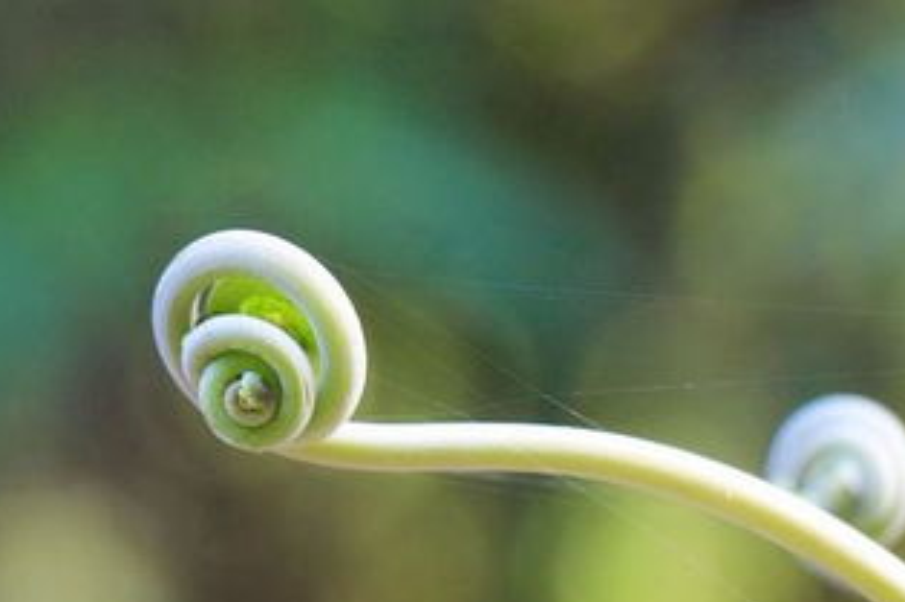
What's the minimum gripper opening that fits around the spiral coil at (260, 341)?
0.5 inches

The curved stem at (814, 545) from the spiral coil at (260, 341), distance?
1.4 inches

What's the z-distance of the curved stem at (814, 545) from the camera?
6.2 inches

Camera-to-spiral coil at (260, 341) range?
5.6 inches

